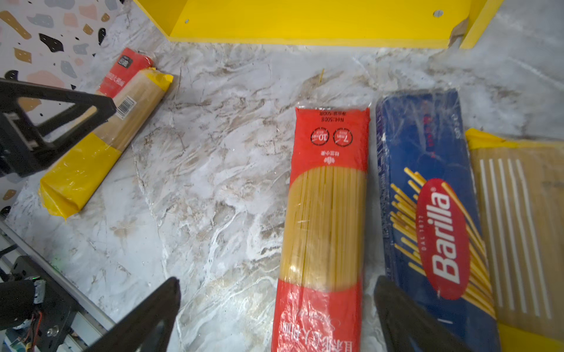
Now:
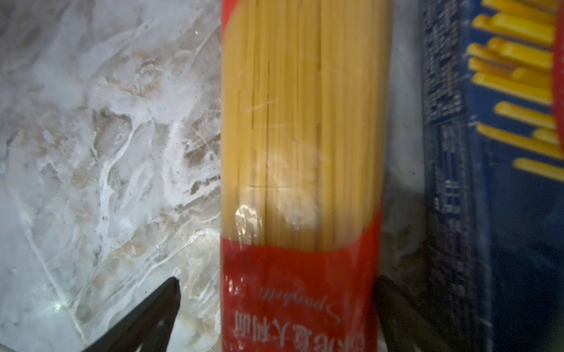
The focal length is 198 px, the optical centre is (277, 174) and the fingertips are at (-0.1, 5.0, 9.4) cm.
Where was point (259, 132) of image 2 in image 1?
[303, 232]
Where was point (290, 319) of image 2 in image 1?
[311, 327]
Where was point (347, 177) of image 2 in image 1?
[342, 258]
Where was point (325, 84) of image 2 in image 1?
[333, 215]
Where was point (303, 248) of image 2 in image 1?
[319, 290]
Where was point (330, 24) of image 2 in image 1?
[337, 192]
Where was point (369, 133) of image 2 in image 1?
[353, 239]
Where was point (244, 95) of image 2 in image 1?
[298, 214]
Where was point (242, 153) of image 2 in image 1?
[294, 239]
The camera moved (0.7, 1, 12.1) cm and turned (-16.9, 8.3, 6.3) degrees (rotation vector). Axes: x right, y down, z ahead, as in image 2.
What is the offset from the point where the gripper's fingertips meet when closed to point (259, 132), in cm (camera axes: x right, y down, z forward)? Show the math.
Same point in image 1: (303, 232)
Lens distortion: small, but non-square pixels can throw off triangulation
Estimated depth ≈ 8.8 cm
Right of the camera ≈ -0.8 cm
Down from the camera ≈ -1.7 cm
Offset = (right, down, depth) − fingertips = (-0.8, -1.7, 8.8) − (-0.1, 5.0, 9.4) = (-0.7, -6.7, -0.6) cm
Between the fingers? no
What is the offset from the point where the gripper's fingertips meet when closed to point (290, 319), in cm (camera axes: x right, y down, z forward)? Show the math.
Same point in image 1: (311, 327)
Lens distortion: small, but non-square pixels can throw off triangulation
Estimated depth ≈ 8.2 cm
Right of the camera ≈ 0.5 cm
Down from the camera ≈ 5.7 cm
Offset = (right, down, depth) − fingertips = (0.5, 5.7, 8.2) − (-0.1, 5.0, 9.4) = (0.6, 0.7, -1.2) cm
Between the fingers? yes
